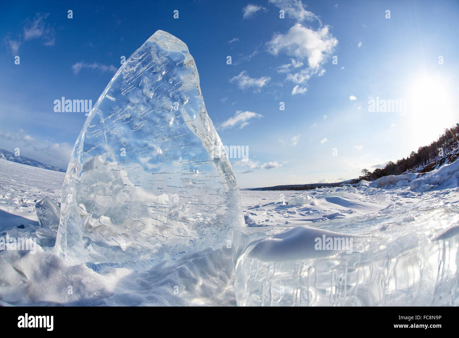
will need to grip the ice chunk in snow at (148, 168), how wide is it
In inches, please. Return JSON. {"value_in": 22.4}
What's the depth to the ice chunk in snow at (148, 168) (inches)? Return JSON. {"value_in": 32.8}
